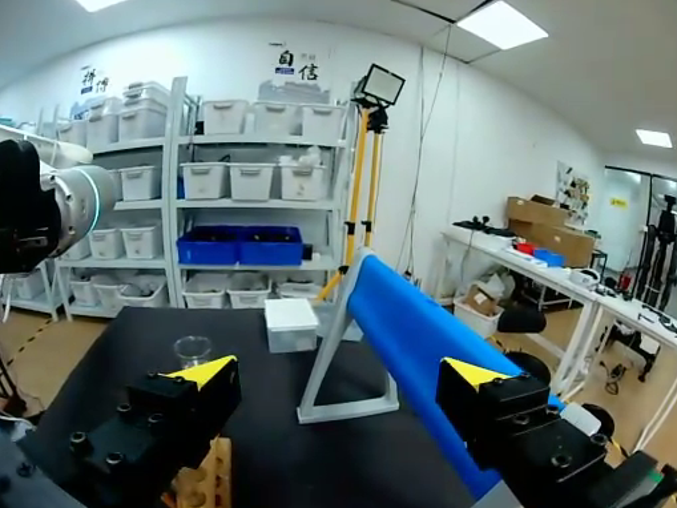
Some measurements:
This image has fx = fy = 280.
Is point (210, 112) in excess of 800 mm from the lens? Yes.
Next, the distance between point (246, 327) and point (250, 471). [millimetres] Around 389 mm.
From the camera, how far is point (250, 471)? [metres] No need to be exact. The depth is 0.27 m.
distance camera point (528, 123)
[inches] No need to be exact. It's 106 in away.
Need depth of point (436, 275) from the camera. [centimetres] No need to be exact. About 285 cm.
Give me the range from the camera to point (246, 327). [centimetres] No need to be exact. Roughly 63 cm.
